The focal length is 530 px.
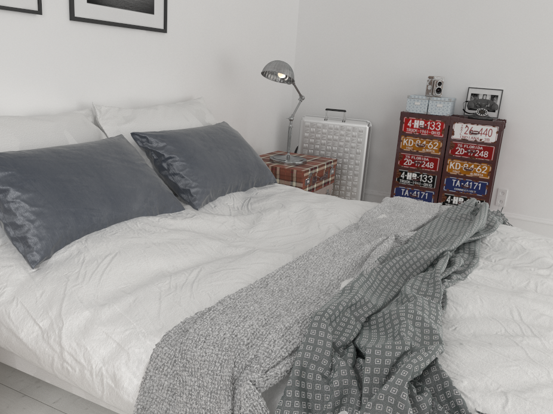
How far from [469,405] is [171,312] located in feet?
2.65

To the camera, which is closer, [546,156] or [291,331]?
[291,331]

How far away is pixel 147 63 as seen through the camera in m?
3.01

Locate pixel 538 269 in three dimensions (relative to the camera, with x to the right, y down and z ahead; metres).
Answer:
(1.04, 0.25, 2.10)

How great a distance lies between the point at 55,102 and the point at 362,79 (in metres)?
2.78

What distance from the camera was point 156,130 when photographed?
2682 millimetres

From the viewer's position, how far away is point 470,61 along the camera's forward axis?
4140 millimetres

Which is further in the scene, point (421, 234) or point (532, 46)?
point (532, 46)

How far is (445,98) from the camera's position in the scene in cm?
409

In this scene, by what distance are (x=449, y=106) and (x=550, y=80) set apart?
741 mm

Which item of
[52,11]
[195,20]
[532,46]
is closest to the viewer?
[52,11]

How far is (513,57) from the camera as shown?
13.1ft

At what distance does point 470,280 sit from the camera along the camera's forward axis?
1.93 m

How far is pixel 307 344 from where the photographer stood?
1246 mm

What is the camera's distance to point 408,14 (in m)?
4.27

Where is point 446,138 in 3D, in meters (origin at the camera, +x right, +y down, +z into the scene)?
(1.31, -0.52, 4.08)

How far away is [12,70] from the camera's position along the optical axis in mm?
2253

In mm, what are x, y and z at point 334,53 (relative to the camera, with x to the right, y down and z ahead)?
(498, -1324, 4599)

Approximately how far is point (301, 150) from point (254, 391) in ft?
11.5

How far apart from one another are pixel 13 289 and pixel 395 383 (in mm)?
1188

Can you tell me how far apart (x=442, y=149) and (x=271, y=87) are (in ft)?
4.84

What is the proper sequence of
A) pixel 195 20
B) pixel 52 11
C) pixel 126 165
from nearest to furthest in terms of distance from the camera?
pixel 126 165 < pixel 52 11 < pixel 195 20

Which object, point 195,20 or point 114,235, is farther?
point 195,20
